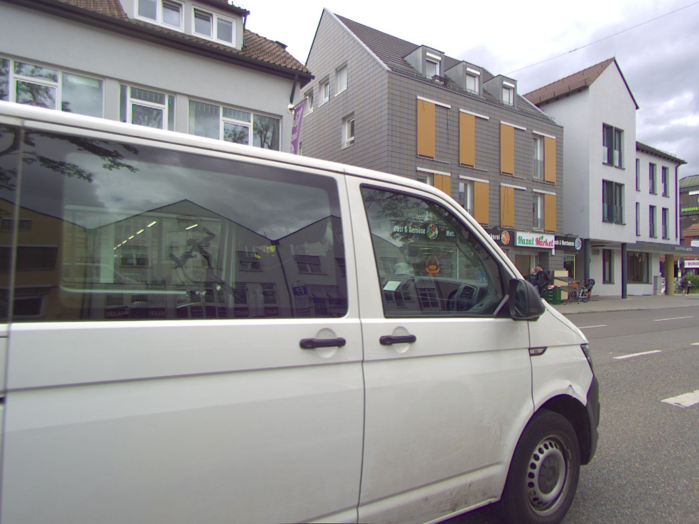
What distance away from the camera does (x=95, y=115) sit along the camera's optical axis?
4.32 ft

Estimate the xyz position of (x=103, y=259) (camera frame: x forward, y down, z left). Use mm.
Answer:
(1314, -7, 774)

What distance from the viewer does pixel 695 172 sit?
223 ft

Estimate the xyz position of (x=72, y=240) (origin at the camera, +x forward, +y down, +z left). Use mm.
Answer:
(1274, -64, 849)

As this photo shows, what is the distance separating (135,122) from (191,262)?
467 mm

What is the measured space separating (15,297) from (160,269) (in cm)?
177

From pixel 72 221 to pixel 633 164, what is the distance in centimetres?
3957

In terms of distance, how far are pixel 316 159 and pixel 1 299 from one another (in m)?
2.19

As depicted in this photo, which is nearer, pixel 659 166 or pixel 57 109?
pixel 57 109

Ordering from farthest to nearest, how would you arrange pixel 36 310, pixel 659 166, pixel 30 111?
1. pixel 659 166
2. pixel 36 310
3. pixel 30 111

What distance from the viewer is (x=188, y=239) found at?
58.5 inches

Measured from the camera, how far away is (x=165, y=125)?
131 cm

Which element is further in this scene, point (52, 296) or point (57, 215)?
point (52, 296)

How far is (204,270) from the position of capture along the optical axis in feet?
4.92

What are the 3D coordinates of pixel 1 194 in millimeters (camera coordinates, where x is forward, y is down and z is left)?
(2393, -377, 2013)

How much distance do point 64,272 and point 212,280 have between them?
17.9 inches

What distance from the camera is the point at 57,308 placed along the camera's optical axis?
8.41ft

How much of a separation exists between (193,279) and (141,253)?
312mm

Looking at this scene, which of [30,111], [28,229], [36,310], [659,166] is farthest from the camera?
[659,166]

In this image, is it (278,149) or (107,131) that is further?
(278,149)

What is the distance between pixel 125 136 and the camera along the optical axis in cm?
127

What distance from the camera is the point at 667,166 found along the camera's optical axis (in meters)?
36.2

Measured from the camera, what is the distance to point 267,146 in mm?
1565
